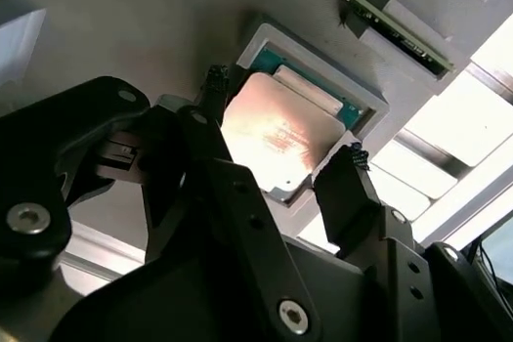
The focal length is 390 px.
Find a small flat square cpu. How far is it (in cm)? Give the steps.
Position in the image: (277, 131)
Edges: (232, 100), (315, 166)
Size in the image = √((315 − 232)² + (166 − 100)²) = 106 px
True size ≈ 4.2 cm
Depth = focal length × true size / size in the image = 390 × 4.2 / 106 = 15.5 cm
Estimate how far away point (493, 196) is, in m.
0.190
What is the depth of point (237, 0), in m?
0.136
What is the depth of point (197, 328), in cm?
6.2
